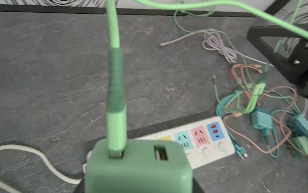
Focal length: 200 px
The surface at 152,145 — depth? Answer in a sentence.
Answer:
The depth at the surface at 152,145 is 8.8cm.
Which object has the greater depth, the surface at 113,148 or the surface at 83,98? Answer in a sentence.
Answer:
Of the pair the surface at 113,148 and the surface at 83,98, the one farther out is the surface at 83,98.
Along the viewing direction, how far away is the plug near 137,184? Answer in a sentence.
Answer:
The depth of the plug near 137,184 is 7.5cm.
Does the surface at 4,160 lie farther from the camera than the surface at 54,83? Return a boolean.
Answer:
False
what is distance of the surface at 28,36 to the camera
Answer in a sentence.
Answer:
Along the camera's viewing axis, the surface at 28,36 is 41.0cm out.
How much distance separates the camera from the surface at 295,126? Answer in a sentence.
Answer:
The depth of the surface at 295,126 is 56.5cm.
Let me check the distance from the surface at 54,83 to the plug near 137,184. Answer in a sentence.
Answer:
The direct distance between the surface at 54,83 and the plug near 137,184 works out to 38.2cm.
